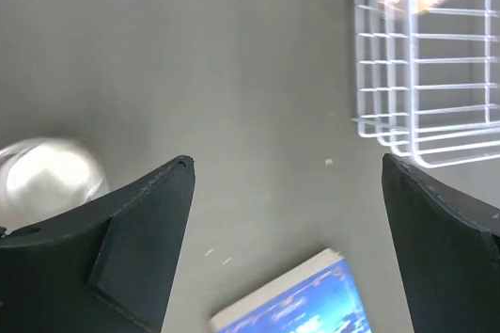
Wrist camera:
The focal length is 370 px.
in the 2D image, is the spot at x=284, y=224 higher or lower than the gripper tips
lower
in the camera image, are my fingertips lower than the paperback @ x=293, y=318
no
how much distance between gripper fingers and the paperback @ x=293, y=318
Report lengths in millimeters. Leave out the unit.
284
